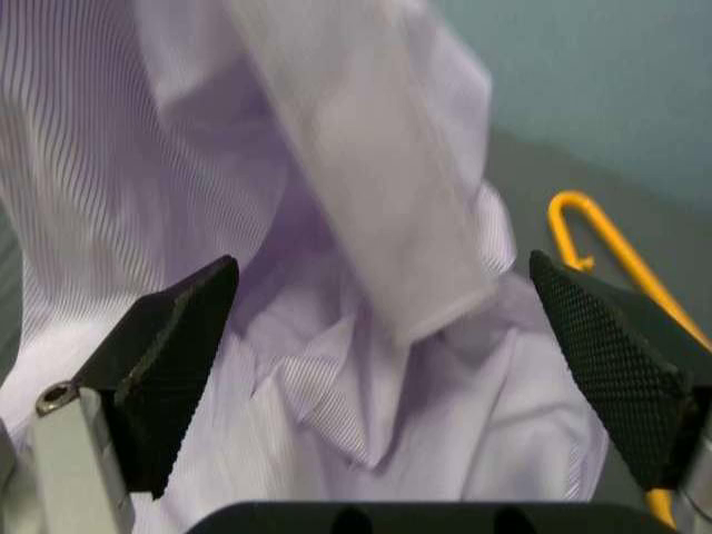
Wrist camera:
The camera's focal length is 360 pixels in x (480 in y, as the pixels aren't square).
The distance between the camera and pixel x=664, y=285 comes out to 0.330 m.
The estimated depth of pixel x=451, y=473 from the camera is 0.214 m.
The estimated depth of pixel x=447, y=455 from the camera is 0.219 m.
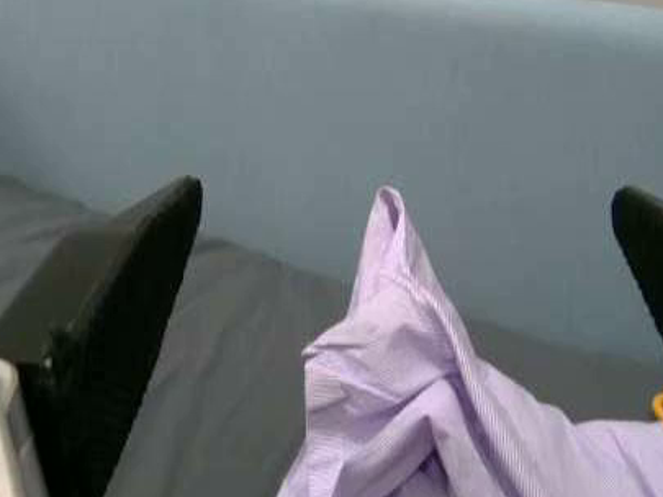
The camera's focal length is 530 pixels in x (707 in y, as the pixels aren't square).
The distance between the camera and the shirt near x=449, y=447 comes out to 0.387 m.
The estimated depth of pixel x=408, y=90 from the camera is 0.791 m.
The estimated depth of pixel x=603, y=414 from the camera is 0.623 m.
